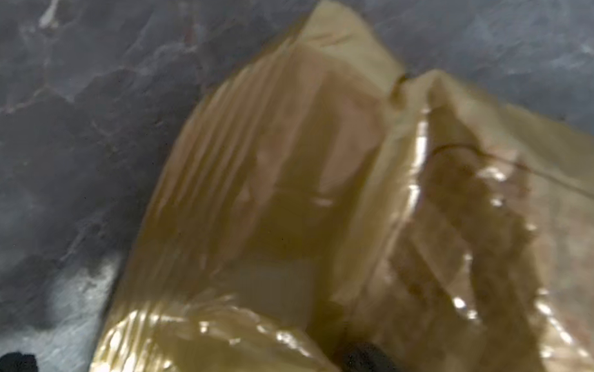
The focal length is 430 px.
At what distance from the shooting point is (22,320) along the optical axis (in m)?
0.10

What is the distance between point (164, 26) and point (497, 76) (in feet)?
0.26

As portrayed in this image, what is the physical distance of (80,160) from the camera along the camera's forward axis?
0.296ft

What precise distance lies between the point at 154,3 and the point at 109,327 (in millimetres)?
69

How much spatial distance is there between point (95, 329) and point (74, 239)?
0.02 m

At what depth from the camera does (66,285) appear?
9.9 cm

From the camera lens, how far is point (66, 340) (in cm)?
10.3

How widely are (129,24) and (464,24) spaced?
0.249 ft

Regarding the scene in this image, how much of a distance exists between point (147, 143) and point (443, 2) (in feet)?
0.24

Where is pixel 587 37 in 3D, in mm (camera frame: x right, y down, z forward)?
(66, -34, 119)

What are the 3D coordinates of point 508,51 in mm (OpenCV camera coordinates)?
(47, -30, 114)

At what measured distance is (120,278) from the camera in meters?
0.10

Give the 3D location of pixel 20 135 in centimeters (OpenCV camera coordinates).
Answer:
(-6.1, -1.0, 8.4)

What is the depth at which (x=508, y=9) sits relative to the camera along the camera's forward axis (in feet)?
0.36

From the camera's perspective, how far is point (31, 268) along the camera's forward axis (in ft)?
0.31

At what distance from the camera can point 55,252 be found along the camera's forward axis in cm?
9.5

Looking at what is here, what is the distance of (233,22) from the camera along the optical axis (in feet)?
0.30

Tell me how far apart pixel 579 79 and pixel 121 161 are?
11.1 cm
